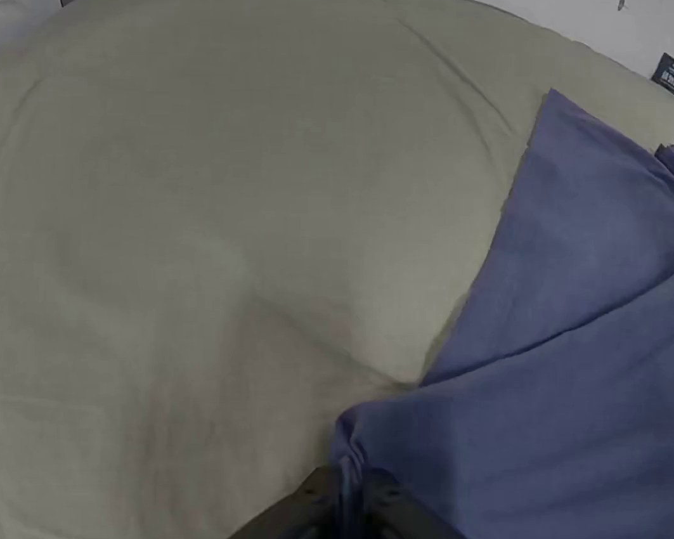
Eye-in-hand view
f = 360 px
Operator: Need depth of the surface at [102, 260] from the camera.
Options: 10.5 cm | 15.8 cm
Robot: 15.8 cm
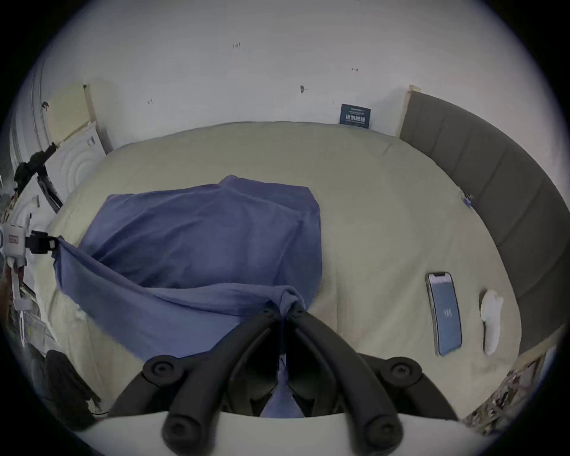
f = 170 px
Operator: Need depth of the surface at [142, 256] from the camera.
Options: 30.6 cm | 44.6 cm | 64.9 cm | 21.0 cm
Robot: 21.0 cm
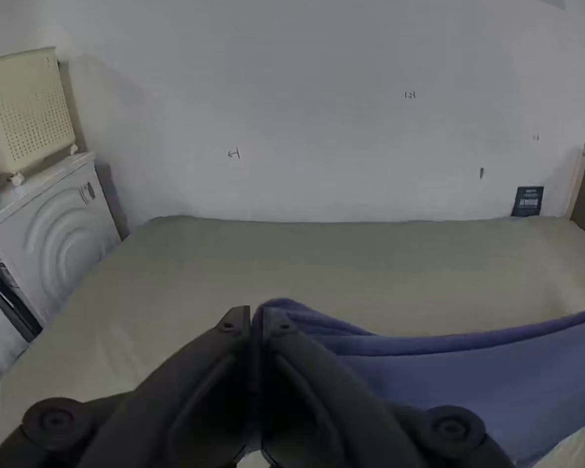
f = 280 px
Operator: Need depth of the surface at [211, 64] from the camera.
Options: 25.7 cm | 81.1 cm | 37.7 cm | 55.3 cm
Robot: 81.1 cm
